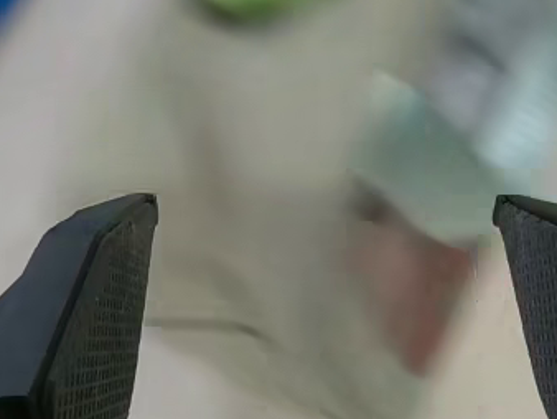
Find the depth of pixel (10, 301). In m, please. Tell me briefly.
Pixel (10, 301) lies at roughly 0.069 m from the camera.

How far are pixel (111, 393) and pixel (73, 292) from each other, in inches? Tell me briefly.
The estimated distance from pixel (73, 292) to pixel (111, 393) is 0.6 in.

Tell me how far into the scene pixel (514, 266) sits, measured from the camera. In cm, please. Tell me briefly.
Along the camera's viewing axis, pixel (514, 266) is 10.4 cm out.

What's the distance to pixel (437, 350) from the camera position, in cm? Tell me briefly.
From the lens, pixel (437, 350) is about 23.6 cm away.

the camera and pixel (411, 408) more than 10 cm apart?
Yes.

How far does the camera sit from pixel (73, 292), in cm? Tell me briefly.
Seen from the camera, pixel (73, 292) lies at a depth of 6.9 cm.

